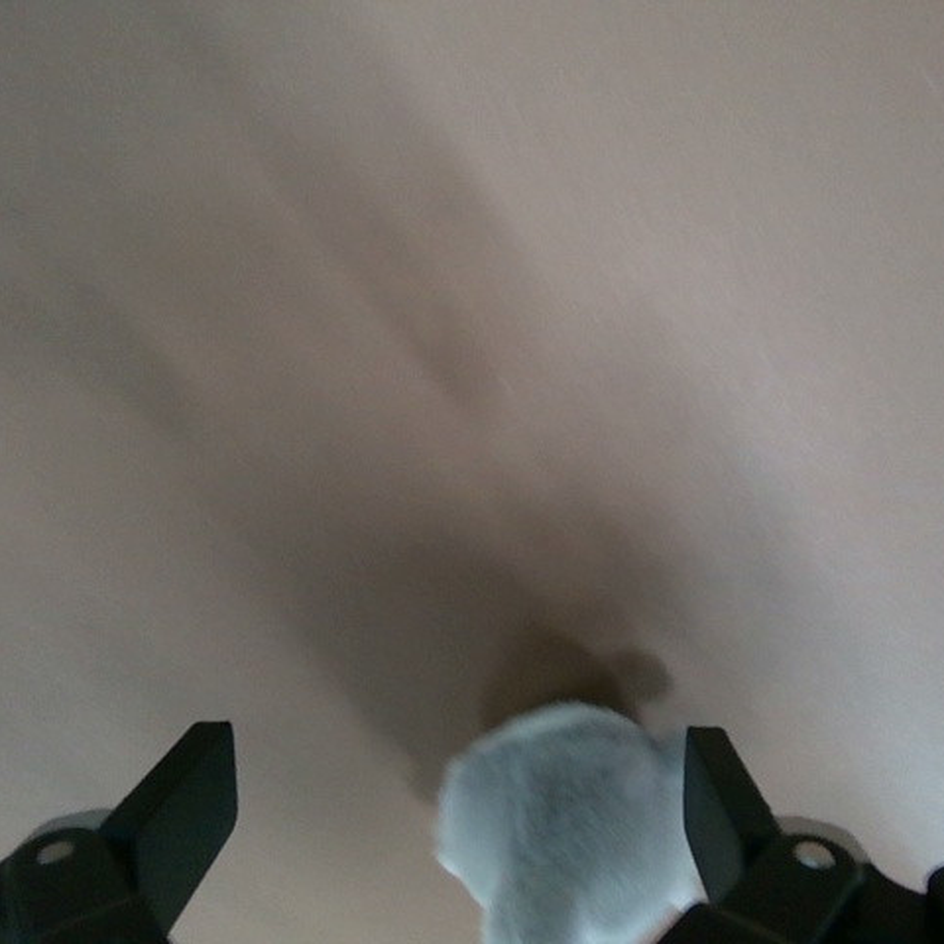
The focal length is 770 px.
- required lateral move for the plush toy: right
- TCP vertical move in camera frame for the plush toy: down
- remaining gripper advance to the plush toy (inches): 3
